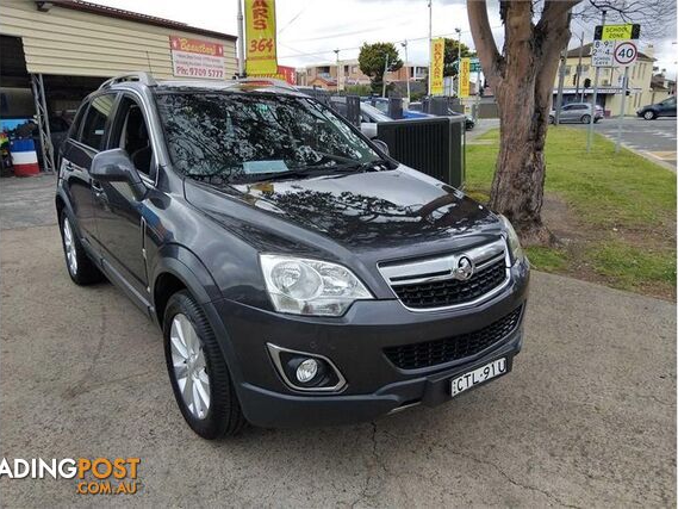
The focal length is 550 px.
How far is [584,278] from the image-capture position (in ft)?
17.9

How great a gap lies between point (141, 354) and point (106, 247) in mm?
855

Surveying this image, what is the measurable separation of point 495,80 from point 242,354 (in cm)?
502

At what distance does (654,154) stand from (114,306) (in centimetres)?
1652

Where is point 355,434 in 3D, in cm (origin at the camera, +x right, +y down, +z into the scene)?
(9, 96, 296)

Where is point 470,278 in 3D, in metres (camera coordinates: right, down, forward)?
(0.61, 0.11, 2.58)

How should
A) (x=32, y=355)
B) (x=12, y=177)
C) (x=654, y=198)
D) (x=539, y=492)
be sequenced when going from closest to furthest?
(x=539, y=492) < (x=32, y=355) < (x=654, y=198) < (x=12, y=177)

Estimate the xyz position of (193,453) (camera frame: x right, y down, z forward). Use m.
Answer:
(-0.74, 1.01, 2.81)

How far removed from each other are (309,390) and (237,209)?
950mm

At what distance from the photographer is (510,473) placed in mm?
2663

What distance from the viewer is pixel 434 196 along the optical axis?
326 cm

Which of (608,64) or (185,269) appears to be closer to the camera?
(185,269)

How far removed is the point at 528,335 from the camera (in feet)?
13.6

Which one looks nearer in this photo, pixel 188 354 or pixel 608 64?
pixel 188 354

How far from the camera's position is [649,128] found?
29.5 meters

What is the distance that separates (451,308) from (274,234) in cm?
86

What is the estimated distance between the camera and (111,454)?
2815mm

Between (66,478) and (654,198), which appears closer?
(66,478)

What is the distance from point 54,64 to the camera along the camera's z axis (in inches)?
489

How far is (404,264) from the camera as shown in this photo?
2428mm

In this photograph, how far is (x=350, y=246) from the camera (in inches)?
95.7

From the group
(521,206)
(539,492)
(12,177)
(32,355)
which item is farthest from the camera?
(12,177)

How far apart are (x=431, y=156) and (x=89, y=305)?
16.7ft
